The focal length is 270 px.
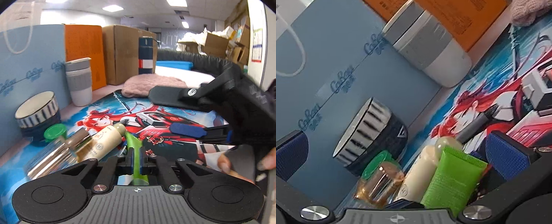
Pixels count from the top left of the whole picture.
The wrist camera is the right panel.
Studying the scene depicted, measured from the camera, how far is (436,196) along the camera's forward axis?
0.518ft

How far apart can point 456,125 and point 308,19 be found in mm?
307

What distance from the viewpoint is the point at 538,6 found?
11.84 inches

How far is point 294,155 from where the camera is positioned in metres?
0.12

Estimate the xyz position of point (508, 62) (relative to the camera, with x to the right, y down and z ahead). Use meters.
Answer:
(0.119, -0.060, 0.329)

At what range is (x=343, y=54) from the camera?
452 millimetres

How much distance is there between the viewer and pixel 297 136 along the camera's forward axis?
0.12 metres

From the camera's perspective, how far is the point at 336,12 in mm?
444

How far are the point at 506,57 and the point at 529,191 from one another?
0.30 metres

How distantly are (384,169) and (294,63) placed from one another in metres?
0.28

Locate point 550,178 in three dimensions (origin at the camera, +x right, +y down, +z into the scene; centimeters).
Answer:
(4.3, 2.3, 7.9)

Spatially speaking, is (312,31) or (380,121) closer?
(380,121)

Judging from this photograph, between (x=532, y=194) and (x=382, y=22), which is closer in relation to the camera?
(x=532, y=194)

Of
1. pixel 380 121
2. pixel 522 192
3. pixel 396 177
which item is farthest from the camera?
pixel 380 121

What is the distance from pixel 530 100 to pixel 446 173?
0.12 metres

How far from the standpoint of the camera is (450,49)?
1.375 ft

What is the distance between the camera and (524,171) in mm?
80
